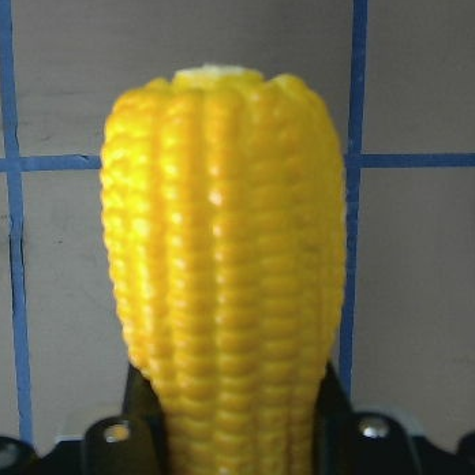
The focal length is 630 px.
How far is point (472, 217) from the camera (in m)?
0.45
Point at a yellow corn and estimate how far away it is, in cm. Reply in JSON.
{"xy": [221, 174], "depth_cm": 11.4}
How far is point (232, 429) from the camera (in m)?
0.12
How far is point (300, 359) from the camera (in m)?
0.12
